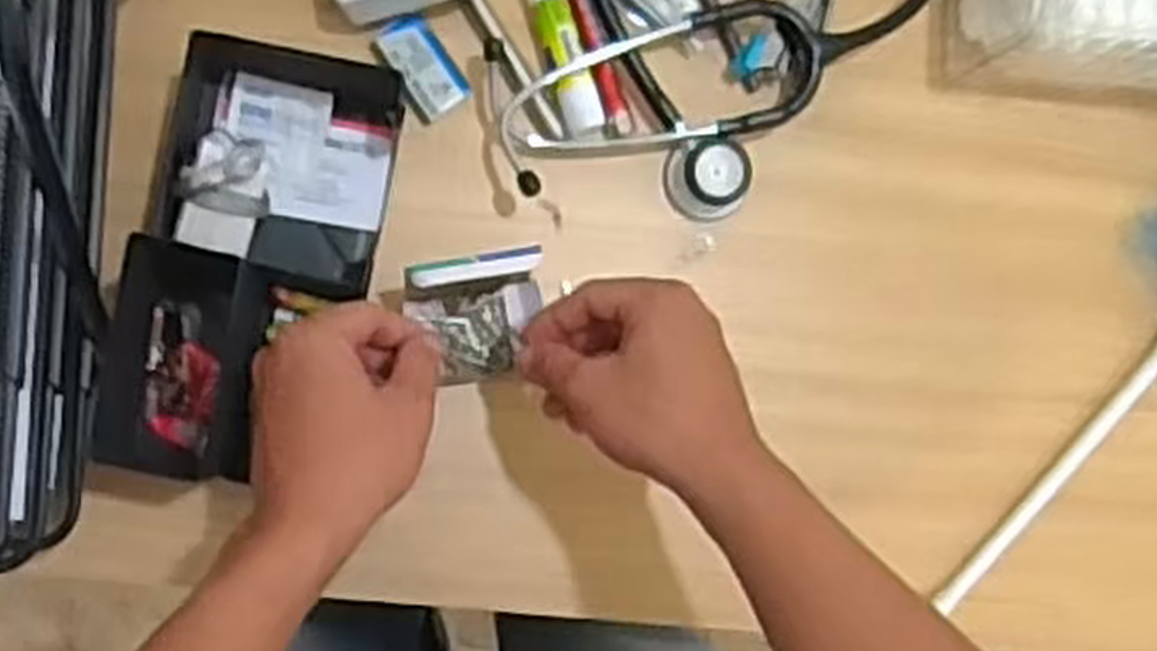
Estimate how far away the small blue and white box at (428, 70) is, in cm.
64.1
